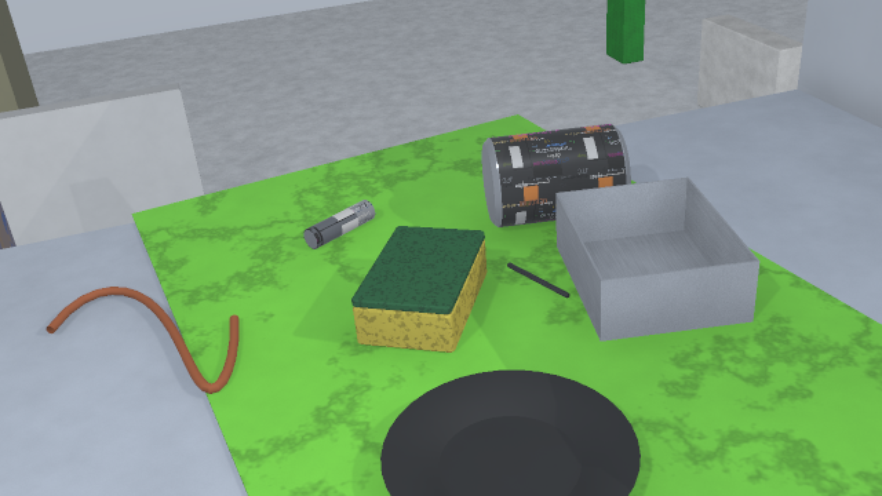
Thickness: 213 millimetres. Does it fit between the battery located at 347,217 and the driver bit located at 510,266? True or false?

False

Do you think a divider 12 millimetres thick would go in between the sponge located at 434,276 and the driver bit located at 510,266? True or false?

True

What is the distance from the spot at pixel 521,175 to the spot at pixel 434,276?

134 millimetres

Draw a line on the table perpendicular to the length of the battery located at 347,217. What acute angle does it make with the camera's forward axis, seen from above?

47 deg

